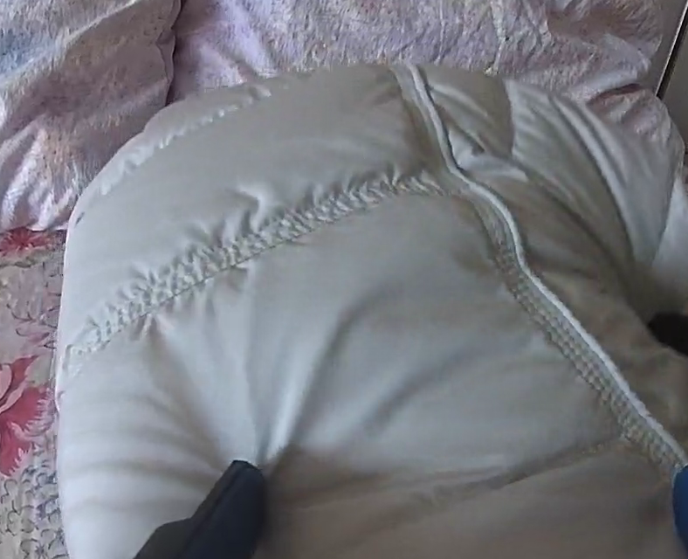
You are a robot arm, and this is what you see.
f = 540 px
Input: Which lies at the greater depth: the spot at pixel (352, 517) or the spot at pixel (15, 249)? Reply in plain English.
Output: The spot at pixel (15, 249), by depth.
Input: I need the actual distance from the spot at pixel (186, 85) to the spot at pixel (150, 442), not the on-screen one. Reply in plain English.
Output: Roughly 367 millimeters in a straight line.
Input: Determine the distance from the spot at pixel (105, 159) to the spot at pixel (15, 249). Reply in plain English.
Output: Roughly 101 millimeters.
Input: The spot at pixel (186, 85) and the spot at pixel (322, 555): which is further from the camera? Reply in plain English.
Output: That would be the spot at pixel (186, 85).
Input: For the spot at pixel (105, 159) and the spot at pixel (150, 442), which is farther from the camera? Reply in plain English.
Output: The farther one is the spot at pixel (105, 159).
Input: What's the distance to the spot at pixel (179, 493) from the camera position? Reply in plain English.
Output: 114 millimeters.
